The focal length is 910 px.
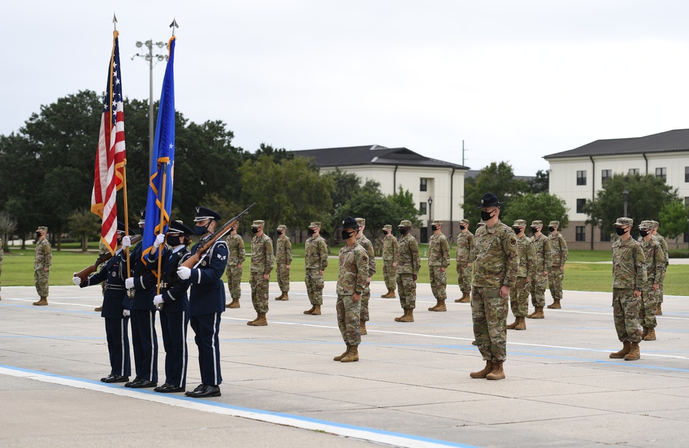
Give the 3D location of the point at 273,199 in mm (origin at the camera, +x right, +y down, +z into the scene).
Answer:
(-5506, -1934, 71250)

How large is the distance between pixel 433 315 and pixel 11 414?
44.5 ft

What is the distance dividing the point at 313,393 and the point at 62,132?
74.1m

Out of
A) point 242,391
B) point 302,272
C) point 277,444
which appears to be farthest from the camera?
point 302,272

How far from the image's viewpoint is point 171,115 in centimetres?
1062

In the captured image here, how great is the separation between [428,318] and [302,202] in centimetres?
5286

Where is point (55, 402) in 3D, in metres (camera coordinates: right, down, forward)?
(-2.88, 1.78, 9.12)

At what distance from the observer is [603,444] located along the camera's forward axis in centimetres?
741

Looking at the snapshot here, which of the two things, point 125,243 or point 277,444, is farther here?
point 125,243

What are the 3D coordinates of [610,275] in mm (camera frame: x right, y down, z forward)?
(11702, 2271, 40156)

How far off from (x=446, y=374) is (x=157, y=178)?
4.30m

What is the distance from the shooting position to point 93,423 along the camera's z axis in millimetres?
8039

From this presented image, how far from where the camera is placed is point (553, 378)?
36.5 feet

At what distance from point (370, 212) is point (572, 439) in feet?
224

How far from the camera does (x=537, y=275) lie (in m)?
19.9

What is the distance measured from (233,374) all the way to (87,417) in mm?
3094

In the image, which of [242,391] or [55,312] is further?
[55,312]

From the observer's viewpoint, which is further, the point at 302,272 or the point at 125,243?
the point at 302,272

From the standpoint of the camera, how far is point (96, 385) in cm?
1038

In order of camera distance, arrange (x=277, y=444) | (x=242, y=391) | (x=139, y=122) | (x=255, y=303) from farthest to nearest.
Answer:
1. (x=139, y=122)
2. (x=255, y=303)
3. (x=242, y=391)
4. (x=277, y=444)

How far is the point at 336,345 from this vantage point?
582 inches

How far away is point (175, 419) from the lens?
8289 mm

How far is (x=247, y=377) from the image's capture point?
11062 mm
